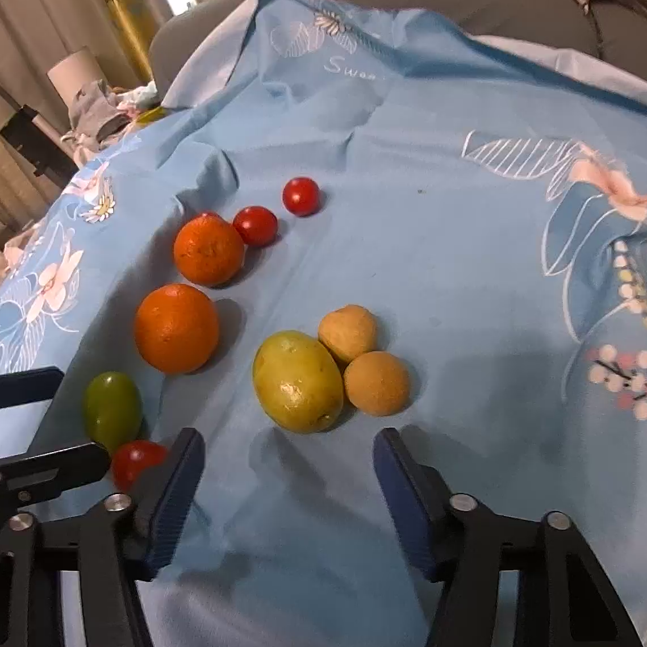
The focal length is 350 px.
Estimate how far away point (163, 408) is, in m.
0.174
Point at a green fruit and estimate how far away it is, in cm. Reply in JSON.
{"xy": [112, 404], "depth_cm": 15.3}
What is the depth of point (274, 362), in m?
0.136
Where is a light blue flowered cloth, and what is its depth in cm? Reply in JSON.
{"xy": [518, 216], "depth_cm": 17.2}
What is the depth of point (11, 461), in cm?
8.9
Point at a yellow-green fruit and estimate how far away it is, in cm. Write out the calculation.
Pixel: (297, 383)
Edges: (280, 332), (315, 431)
Size in the image = √((315 - 280)² + (431 - 332)²) = 105 px
Actual size ≈ 4.2 cm
Depth = focal length × actual size / size in the image = 350 × 4.2 / 105 = 14.0 cm
